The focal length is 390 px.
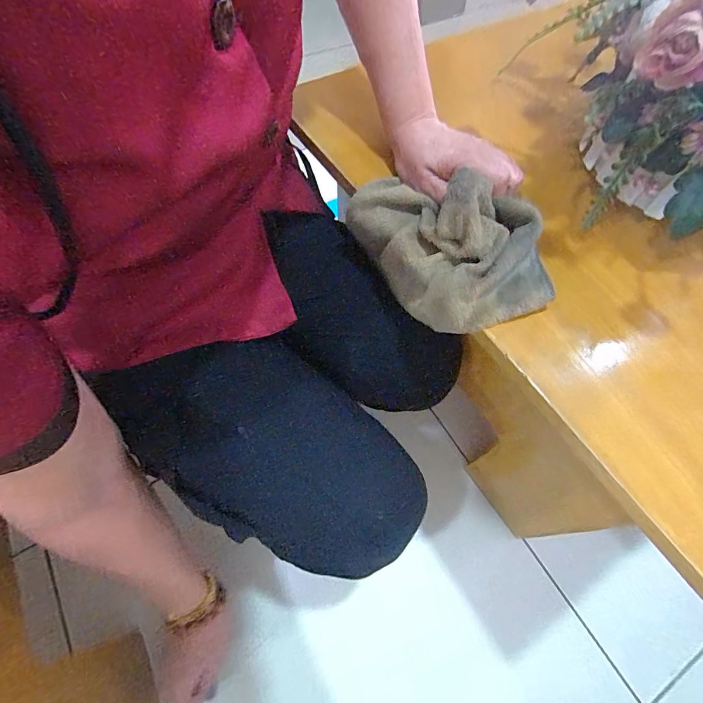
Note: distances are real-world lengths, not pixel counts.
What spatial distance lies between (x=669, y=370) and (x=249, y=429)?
34.6 cm

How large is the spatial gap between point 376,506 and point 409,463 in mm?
47

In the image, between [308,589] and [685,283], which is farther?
[308,589]

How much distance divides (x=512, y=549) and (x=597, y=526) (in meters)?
0.210

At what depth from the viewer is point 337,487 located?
13.69 inches

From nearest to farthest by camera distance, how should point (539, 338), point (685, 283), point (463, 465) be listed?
point (539, 338)
point (685, 283)
point (463, 465)

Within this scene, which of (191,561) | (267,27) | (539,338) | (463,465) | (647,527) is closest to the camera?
(267,27)

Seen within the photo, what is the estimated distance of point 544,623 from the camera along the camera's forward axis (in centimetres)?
51.3

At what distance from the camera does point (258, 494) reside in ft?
1.108

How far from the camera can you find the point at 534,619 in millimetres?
518

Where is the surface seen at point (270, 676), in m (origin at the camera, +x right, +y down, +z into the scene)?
(-0.102, 0.411, 0.481)

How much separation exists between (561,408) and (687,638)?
0.461 metres

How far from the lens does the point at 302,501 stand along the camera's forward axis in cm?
34.2

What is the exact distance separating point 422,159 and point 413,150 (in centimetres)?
1.3

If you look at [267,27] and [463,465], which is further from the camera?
[463,465]

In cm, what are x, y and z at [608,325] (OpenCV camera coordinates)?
(20.7, -2.1, 30.9)

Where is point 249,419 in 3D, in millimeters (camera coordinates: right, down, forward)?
(-92, 63, 354)

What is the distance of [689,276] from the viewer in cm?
33.5

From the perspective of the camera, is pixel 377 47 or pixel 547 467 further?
pixel 547 467

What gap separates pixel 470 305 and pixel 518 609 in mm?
477

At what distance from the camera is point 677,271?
1.110 feet

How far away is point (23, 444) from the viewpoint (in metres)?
0.205

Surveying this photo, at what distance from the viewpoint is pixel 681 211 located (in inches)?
11.53
